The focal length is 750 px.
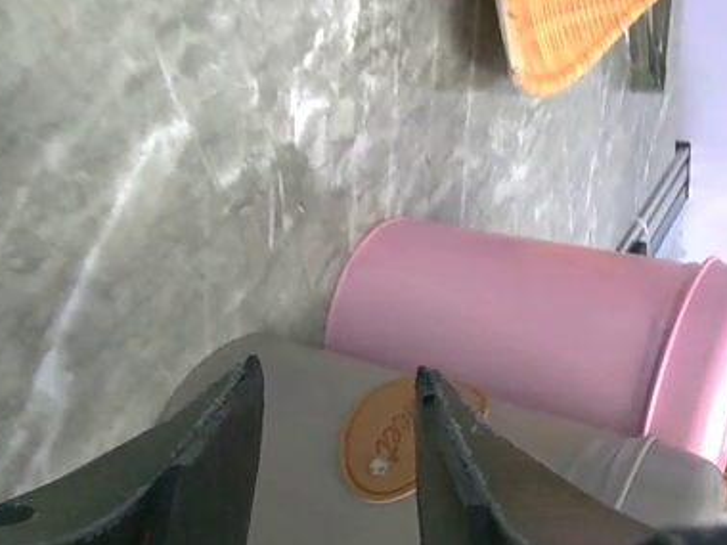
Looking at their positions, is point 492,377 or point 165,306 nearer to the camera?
point 165,306

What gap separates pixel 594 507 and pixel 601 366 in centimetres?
19.1

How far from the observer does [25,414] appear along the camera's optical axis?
0.21 meters

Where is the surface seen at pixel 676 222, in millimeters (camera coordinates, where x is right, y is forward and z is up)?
(362, 864, 57)

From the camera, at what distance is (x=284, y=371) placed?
10.25 inches

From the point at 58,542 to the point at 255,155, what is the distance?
8.72 inches

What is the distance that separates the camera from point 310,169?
0.990ft

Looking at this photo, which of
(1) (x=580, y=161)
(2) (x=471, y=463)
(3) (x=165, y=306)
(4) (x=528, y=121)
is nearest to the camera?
(2) (x=471, y=463)

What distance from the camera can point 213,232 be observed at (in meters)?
0.26

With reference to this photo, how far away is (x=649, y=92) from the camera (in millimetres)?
645

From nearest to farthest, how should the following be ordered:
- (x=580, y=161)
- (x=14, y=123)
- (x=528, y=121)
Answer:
(x=14, y=123) → (x=528, y=121) → (x=580, y=161)

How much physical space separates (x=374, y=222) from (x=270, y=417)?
0.13 metres

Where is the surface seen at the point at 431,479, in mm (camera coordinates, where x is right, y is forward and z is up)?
(10, 108, -30)

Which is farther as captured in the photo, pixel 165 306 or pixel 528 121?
pixel 528 121

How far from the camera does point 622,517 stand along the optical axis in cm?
7.7

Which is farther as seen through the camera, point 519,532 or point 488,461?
point 488,461

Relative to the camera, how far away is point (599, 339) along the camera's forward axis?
266mm

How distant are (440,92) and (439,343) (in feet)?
0.46

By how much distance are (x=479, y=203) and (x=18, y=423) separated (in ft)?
0.95

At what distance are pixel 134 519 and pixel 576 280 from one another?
0.777 feet

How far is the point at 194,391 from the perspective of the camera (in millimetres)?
259

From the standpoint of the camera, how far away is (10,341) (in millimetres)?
206

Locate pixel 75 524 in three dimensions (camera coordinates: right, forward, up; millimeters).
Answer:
(-28, 71, -24)
